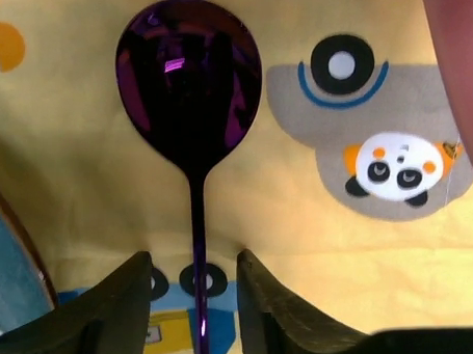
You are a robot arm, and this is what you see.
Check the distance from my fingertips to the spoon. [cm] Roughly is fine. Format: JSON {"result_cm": 7}
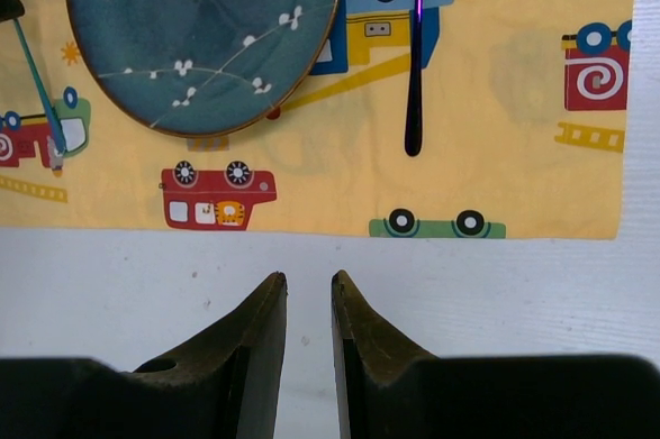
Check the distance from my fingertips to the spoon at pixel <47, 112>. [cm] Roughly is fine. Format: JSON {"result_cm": 35}
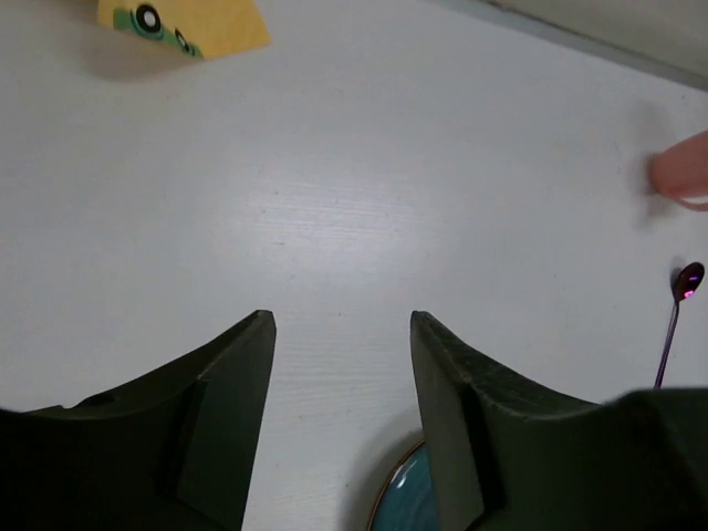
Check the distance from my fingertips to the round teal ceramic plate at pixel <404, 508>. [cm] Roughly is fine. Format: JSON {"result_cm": 28}
